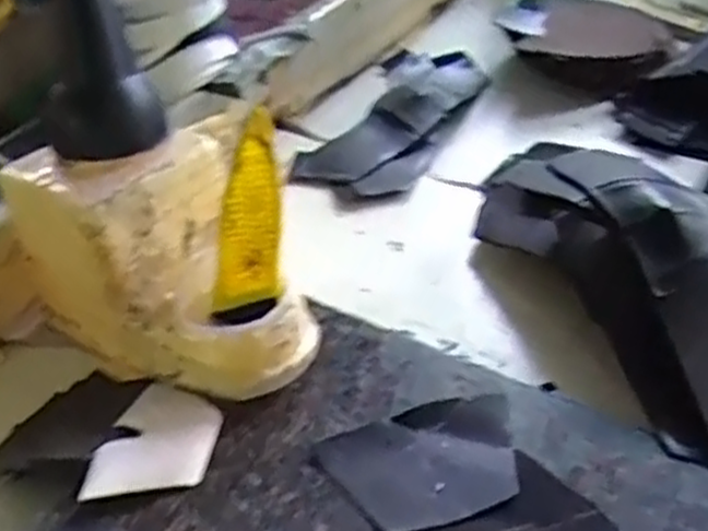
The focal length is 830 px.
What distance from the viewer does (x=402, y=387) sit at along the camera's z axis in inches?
19.76

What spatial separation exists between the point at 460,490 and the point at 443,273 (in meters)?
0.204

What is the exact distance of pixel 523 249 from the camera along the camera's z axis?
0.589 meters

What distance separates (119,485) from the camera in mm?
447

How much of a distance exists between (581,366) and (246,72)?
372 millimetres

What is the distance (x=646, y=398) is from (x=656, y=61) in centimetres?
43.0

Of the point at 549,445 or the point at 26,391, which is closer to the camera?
the point at 549,445

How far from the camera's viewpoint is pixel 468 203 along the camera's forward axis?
0.663 metres

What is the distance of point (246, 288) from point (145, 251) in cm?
6.4

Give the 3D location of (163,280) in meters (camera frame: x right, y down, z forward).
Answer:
(-0.116, 0.009, 0.506)

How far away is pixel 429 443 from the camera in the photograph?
468 millimetres

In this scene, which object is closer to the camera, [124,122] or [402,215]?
[124,122]

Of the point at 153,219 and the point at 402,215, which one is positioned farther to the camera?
the point at 402,215

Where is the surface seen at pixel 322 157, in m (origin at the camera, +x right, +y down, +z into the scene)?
(-0.028, -0.096, 0.736)

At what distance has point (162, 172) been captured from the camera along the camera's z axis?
494 millimetres

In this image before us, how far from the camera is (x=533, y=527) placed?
1.400ft

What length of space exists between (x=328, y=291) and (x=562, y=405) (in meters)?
0.199

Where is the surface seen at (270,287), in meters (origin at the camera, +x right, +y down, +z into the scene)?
(-0.049, 0.013, 0.491)

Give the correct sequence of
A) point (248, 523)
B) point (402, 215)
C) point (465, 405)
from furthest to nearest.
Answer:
point (402, 215)
point (465, 405)
point (248, 523)

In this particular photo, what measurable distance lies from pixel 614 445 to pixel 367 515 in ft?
0.467

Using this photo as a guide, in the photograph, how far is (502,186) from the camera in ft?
1.995

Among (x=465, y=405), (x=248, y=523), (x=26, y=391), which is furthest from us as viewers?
(x=26, y=391)

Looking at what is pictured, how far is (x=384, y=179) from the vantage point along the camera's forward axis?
0.700 metres
